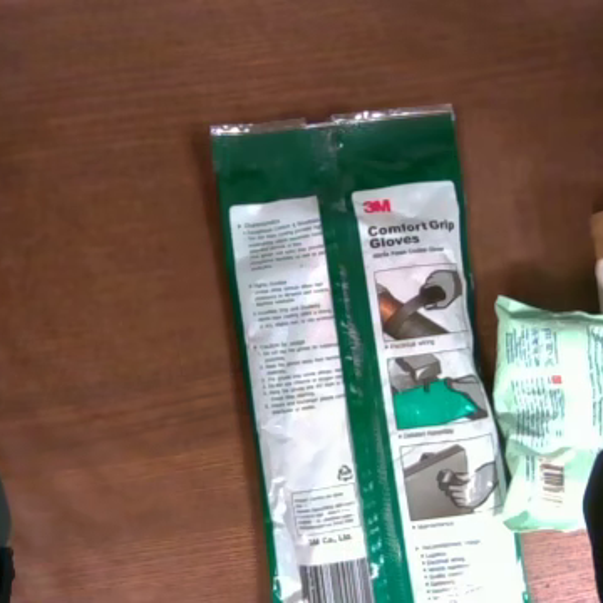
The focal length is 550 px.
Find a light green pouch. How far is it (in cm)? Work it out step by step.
Pixel: (575, 359)
Endpoints: (572, 527), (576, 311)
Apparent size = sqrt((576 - 572)**2 + (527 - 311)**2) = 216 px
Real size ~ 11.2 cm
Distance = focal length * real size / apparent size = 550 * 11.2 / 216 = 28.5 cm
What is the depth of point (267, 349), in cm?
29.6
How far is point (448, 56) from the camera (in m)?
0.330
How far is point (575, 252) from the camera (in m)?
0.319
